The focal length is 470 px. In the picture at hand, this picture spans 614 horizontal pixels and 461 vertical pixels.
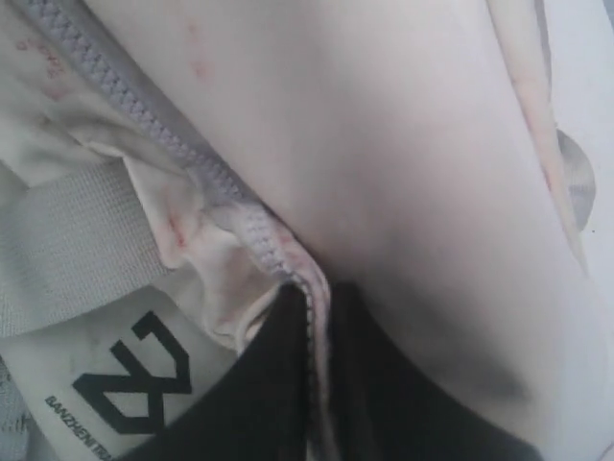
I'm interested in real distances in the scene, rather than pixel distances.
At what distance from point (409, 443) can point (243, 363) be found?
1.37 inches

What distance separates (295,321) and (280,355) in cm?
1.3

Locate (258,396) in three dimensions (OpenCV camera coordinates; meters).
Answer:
(-0.007, 0.029, 0.073)

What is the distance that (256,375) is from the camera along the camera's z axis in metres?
0.079

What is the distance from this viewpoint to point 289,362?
3.33 inches

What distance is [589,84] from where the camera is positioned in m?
0.349

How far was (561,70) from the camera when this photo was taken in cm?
32.8

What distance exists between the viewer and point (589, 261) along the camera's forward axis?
0.335 metres

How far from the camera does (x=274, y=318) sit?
100mm

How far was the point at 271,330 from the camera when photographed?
9.4cm

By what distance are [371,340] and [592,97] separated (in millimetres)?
344

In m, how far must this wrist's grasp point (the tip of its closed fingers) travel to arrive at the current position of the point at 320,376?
0.019

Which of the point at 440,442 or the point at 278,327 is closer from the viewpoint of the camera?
the point at 440,442

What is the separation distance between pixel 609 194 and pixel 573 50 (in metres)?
0.109

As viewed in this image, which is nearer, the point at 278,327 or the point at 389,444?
the point at 389,444

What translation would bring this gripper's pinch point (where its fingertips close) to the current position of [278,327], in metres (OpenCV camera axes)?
(-0.007, -0.010, -0.026)

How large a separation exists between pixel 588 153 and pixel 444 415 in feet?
1.103

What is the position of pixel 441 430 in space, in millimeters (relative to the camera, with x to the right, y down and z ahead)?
(17, 28, 61)

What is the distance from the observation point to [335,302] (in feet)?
0.349

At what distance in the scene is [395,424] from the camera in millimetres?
64

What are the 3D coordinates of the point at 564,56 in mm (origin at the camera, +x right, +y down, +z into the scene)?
(179, -106, 331)
